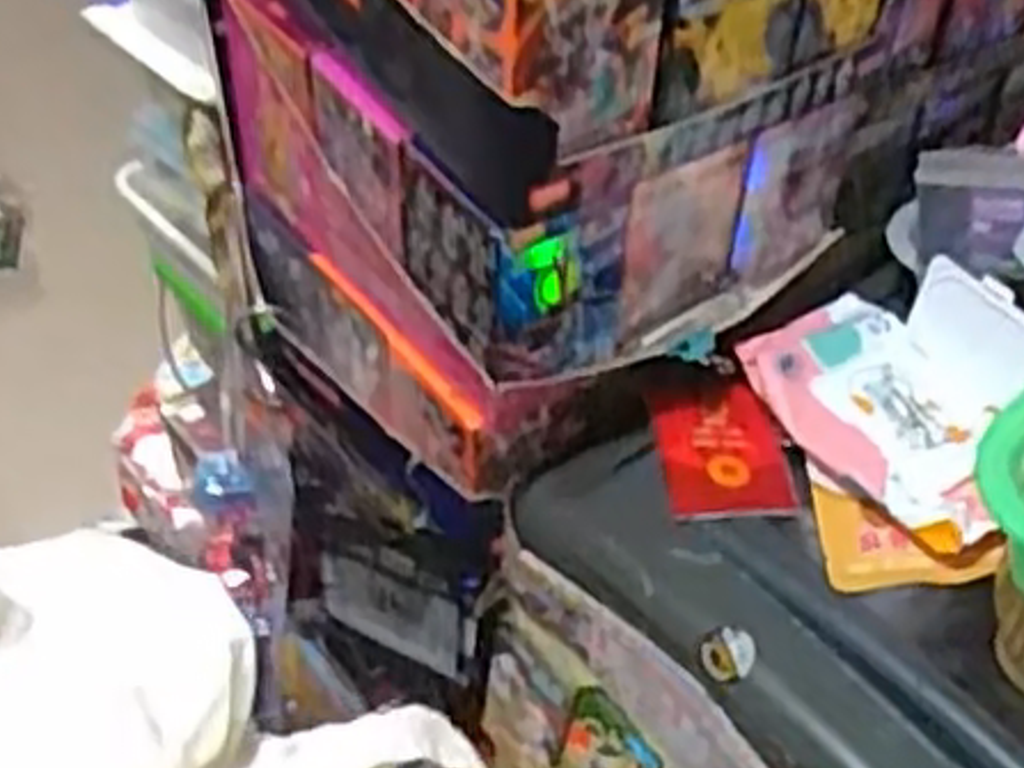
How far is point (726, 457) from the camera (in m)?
0.751
